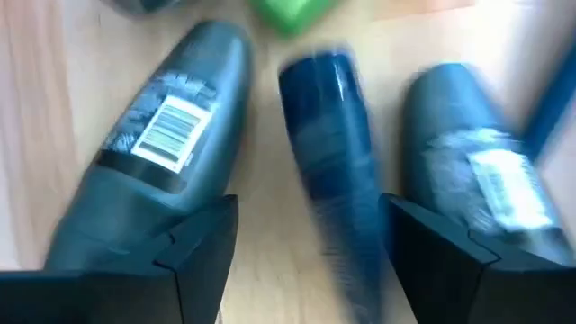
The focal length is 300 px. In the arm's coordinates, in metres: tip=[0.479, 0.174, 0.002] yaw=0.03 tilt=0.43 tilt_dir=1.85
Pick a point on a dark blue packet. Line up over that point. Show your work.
Dark blue packet: at (328, 154)
Going straight down, the gripper lands at: (315, 209)
Error right in the image ~ 0.005 m
Error up in the image ~ 0.020 m
Image right, in the arm's axes = (cos(yaw), sin(yaw)) = (cos(0.03), sin(0.03)) = (1.000, 0.030)
Image up, in the arm's axes = (-sin(yaw), cos(yaw)) = (-0.030, 1.000)
Move = error right * image right + error up * image up = 0.005 * (1.000, 0.030) + 0.020 * (-0.030, 1.000) = (0.004, 0.020) m
Target = tip + move = (0.479, 0.174) + (0.004, 0.020) = (0.483, 0.194) m
Length of the move = sqrt(0.004**2 + 0.020**2) = 0.02040 m
Already lined up (within 0.02 m)? 0.02040 >= 0.02, so no
